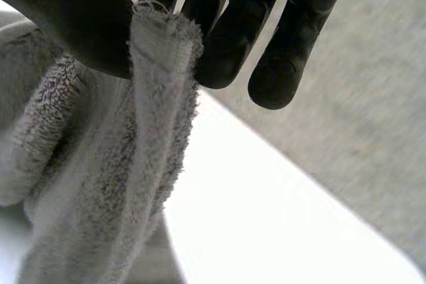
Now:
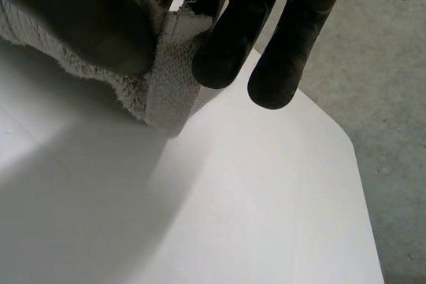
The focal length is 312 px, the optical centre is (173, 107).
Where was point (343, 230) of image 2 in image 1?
out of view
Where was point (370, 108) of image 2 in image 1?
out of view
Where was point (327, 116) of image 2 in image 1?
[394, 247]
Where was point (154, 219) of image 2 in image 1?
out of view
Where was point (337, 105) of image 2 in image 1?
[403, 237]
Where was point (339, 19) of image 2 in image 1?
[391, 155]
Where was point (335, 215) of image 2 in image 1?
out of view
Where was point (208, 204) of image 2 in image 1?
out of view
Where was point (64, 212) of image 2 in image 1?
out of view
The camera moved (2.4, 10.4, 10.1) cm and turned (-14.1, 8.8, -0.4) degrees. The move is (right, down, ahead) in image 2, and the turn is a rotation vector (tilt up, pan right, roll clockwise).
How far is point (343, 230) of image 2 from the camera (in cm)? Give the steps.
Match in image 1: out of view, so can't triangulate
Depth ≈ 35.3 cm
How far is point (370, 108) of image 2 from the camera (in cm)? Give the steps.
Match in image 1: out of view, so can't triangulate
Depth ≈ 61.4 cm
